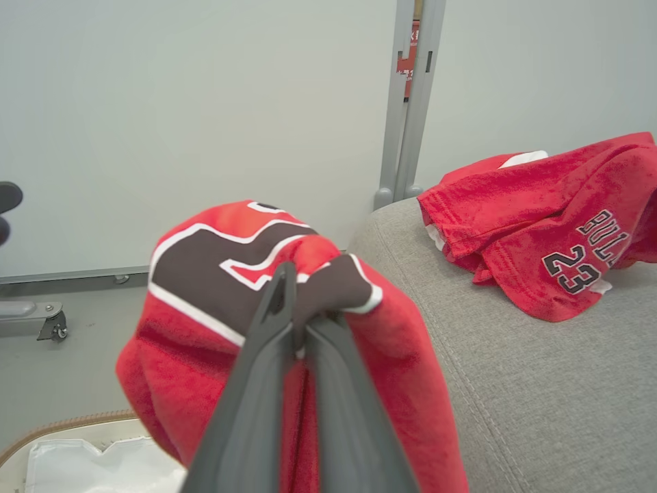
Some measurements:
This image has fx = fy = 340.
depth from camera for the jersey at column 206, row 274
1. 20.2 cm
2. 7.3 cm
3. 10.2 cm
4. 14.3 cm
3. 10.2 cm
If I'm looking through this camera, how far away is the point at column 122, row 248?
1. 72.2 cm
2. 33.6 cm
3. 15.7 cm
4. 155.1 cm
1. 72.2 cm
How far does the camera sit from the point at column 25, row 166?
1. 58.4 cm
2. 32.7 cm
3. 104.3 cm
1. 58.4 cm
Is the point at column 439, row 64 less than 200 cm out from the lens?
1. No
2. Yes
2. Yes
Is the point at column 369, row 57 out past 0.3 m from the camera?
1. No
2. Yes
2. Yes
